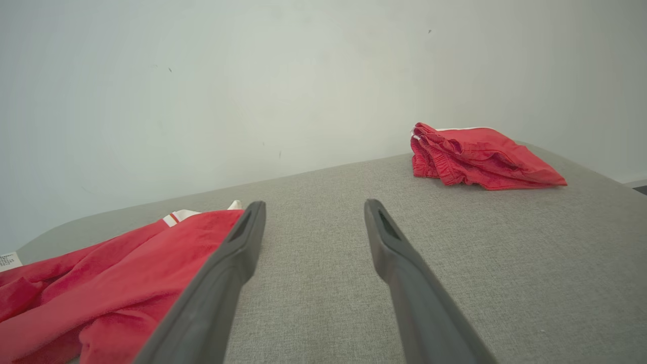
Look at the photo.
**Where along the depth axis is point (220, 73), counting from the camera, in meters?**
0.550 m

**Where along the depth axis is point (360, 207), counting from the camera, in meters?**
0.326 m

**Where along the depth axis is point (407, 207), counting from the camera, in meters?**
0.308 m

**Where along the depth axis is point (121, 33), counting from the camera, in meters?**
0.514 m

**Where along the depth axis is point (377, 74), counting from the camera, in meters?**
0.552 m

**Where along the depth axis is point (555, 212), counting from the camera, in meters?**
0.259 m

